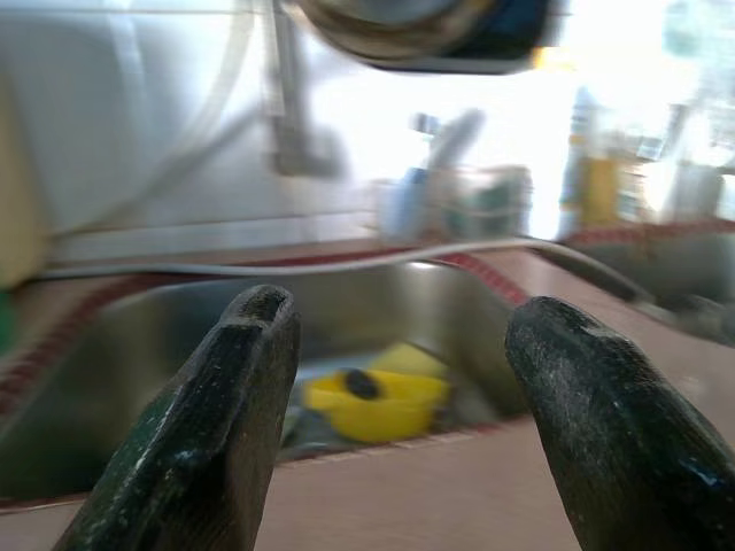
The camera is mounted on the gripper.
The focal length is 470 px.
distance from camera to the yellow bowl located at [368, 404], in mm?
Approximately 416 millimeters
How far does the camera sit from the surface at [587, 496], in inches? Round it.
Approximately 3 inches
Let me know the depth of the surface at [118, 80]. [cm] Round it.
Approximately 51 centimeters
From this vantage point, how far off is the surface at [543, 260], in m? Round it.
Approximately 0.52 meters
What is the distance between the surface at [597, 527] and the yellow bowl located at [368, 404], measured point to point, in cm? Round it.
Approximately 36 centimeters
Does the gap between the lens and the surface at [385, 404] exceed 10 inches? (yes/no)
Yes
